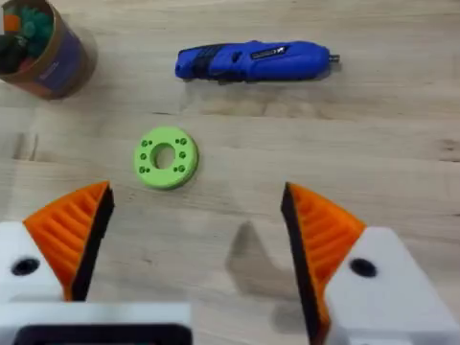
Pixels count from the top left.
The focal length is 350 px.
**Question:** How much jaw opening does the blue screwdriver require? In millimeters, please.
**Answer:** 51 mm

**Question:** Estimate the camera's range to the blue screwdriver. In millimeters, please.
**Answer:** 457 mm

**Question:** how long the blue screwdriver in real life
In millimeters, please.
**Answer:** 216 mm

